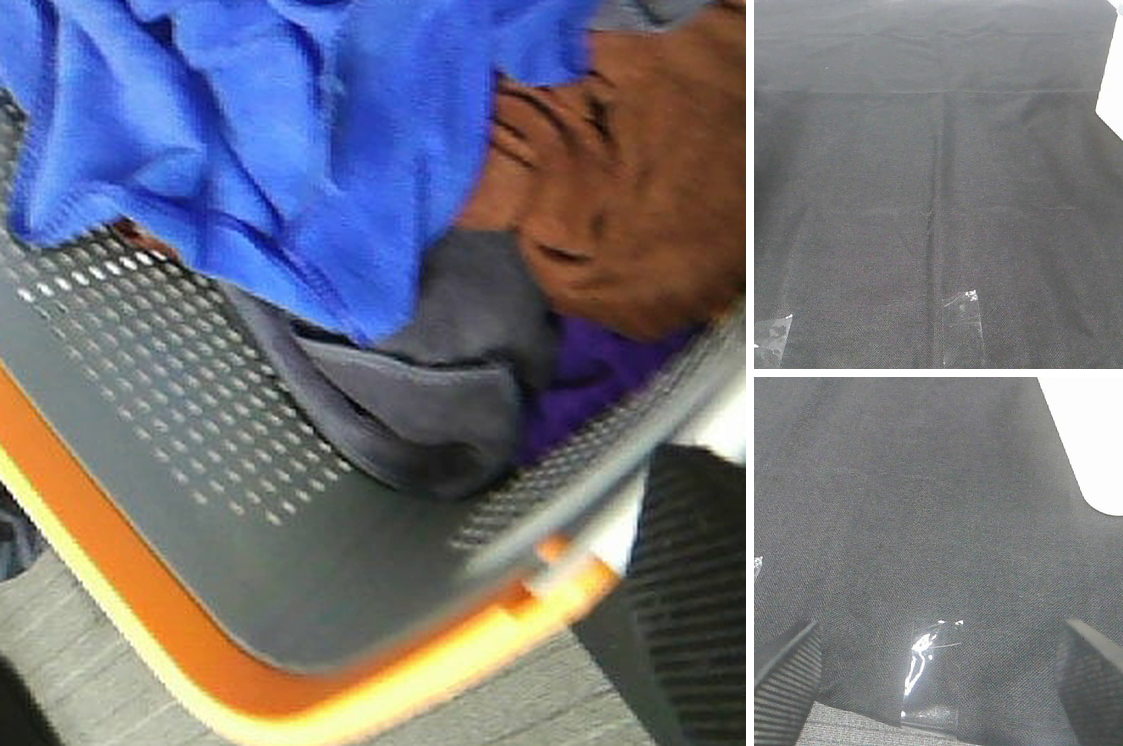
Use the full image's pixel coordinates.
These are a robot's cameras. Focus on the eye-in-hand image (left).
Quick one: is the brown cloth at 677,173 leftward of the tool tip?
No
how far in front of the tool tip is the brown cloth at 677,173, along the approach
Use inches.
9.6in
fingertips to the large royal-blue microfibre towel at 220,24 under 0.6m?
Yes
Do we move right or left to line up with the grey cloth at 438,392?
Right
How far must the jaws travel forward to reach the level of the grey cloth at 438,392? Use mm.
244mm
